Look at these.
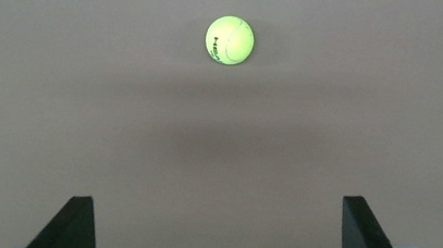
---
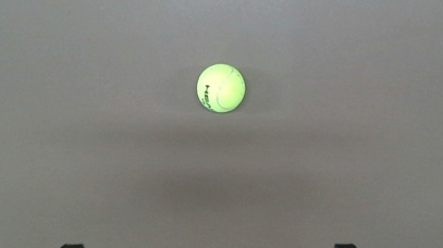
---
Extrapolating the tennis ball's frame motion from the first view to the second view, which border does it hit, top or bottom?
bottom

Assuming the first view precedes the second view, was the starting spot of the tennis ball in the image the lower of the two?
no

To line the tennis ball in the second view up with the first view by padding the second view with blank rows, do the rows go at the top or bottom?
bottom

